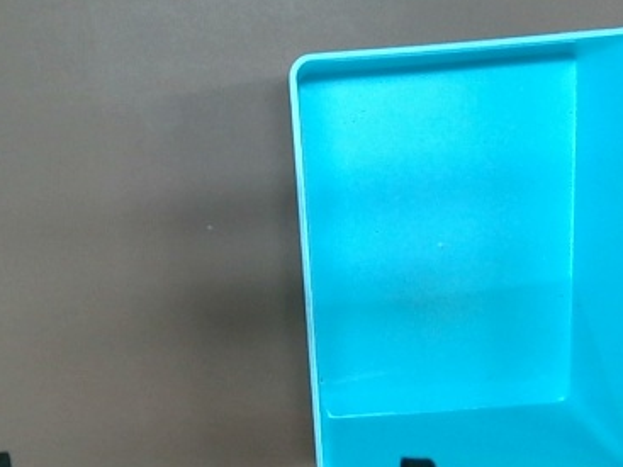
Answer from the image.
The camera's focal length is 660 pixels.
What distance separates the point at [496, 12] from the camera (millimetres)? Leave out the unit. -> 522
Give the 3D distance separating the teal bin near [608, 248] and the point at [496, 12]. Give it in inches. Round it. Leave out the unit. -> 8
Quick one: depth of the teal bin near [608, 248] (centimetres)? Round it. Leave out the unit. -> 51
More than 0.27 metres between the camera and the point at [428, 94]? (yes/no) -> yes
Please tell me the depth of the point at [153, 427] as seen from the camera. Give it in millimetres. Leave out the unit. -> 574
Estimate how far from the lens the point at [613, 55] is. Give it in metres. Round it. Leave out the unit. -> 0.48
